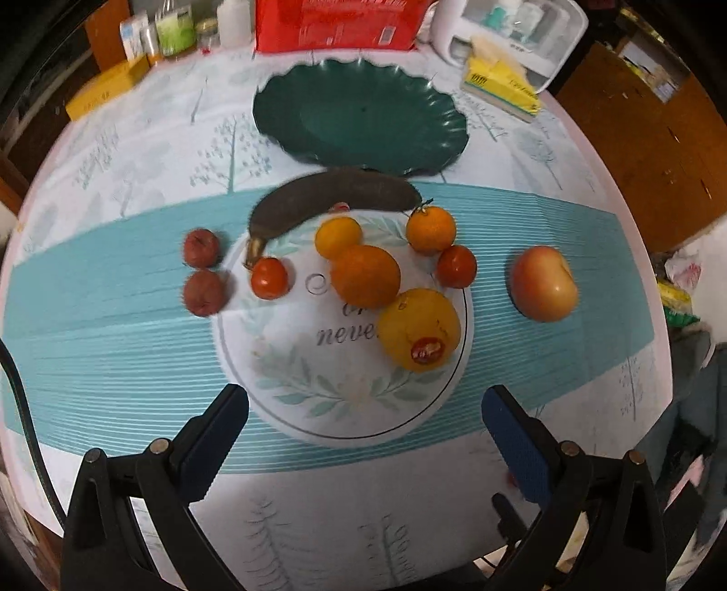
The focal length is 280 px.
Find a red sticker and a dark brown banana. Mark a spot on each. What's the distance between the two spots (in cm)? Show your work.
Red sticker: at (427, 351), depth ≈ 16.3 cm
Dark brown banana: at (336, 191), depth ≈ 20.6 cm
Offset across the image ≈ 13.1 cm
Depth offset = 20.6 - 16.3 = 4.3 cm
Straight-line distance = sqrt(offset across the image^2 + depth offset^2) = sqrt(13.1^2 + 4.3^2) = 13.8 cm
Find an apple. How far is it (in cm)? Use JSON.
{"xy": [543, 283], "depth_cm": 18.8}
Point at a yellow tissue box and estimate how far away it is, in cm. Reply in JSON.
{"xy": [500, 86], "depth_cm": 29.7}
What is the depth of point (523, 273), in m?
0.202
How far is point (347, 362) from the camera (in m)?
0.200
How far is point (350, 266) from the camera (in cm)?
18.3
